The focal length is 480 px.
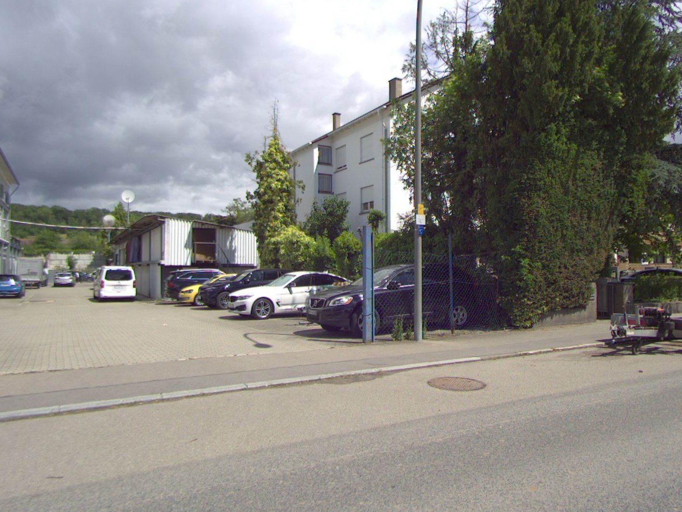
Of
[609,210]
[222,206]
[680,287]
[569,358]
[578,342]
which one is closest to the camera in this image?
[569,358]

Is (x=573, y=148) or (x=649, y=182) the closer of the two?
(x=573, y=148)

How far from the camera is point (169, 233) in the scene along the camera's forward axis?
90.6 ft

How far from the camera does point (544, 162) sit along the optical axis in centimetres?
1127

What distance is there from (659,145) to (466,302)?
895 cm

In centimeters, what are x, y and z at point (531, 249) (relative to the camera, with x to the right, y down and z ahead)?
(467, -16, 1155)

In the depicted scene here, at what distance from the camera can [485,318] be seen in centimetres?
1235

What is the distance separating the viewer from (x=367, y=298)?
32.0ft

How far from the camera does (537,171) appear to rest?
11.2 metres

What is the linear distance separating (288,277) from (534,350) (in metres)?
8.98

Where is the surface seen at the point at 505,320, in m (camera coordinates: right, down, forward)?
(4.15, 1.57, 11.92)

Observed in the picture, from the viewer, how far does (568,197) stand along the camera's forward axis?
11.8 meters

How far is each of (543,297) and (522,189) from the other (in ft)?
9.41

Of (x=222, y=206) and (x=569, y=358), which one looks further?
(x=222, y=206)

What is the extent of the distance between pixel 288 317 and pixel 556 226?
7.86 m

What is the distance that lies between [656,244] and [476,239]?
34.4 feet

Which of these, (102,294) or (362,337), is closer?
(362,337)

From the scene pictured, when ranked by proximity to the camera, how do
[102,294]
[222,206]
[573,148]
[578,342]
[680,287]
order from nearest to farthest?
[578,342], [573,148], [680,287], [102,294], [222,206]

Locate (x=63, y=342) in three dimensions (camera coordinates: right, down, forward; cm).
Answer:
(-568, 170, 998)

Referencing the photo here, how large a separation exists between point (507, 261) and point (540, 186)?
1.92 metres

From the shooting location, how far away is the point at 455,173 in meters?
12.8

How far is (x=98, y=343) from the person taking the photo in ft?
32.1

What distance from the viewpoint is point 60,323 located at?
1367cm
